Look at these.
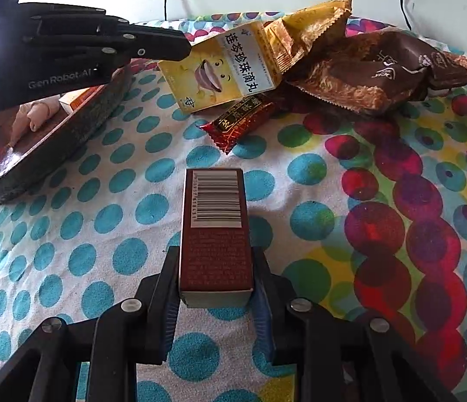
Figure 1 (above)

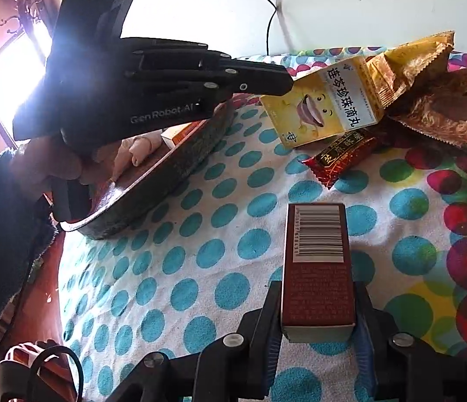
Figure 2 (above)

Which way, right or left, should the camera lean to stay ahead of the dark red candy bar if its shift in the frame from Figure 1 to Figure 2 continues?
Right
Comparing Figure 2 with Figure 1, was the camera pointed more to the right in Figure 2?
No
